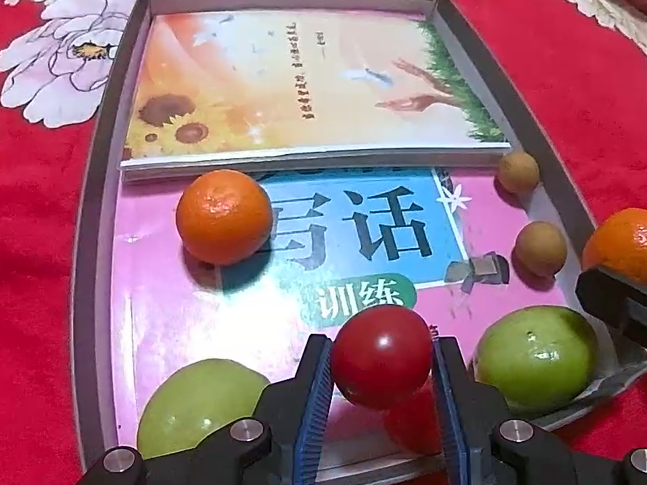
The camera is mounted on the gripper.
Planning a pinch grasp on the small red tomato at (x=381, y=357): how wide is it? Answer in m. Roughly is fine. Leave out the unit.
0.03
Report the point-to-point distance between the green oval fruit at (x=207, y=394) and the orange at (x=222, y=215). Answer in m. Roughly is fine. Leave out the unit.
0.07
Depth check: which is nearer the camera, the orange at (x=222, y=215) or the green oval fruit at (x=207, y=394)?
green oval fruit
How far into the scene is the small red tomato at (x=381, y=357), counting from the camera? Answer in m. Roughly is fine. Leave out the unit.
0.11
